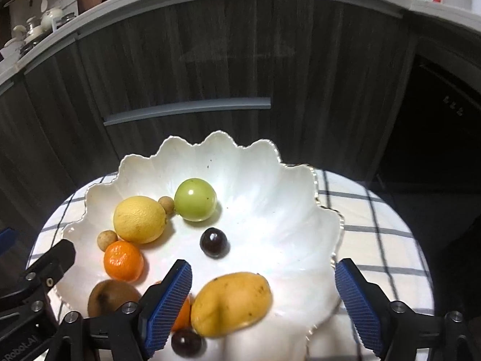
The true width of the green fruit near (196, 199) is 0.049 meters.
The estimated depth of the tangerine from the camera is 0.187 meters.
